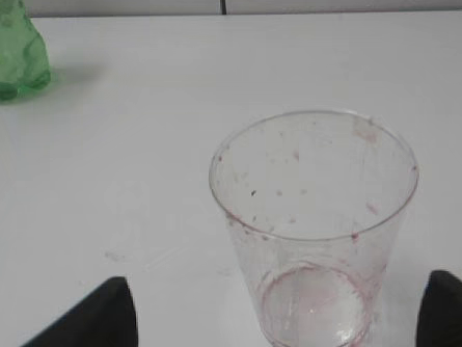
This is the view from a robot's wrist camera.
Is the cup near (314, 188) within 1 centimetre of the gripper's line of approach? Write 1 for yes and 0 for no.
0

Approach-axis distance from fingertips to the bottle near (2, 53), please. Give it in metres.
0.275 metres

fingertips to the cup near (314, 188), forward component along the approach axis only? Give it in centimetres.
11.4 centimetres

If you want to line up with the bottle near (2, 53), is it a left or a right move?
Left

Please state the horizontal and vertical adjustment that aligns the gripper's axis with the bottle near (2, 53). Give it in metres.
0.187 metres to the left and 0.026 metres up

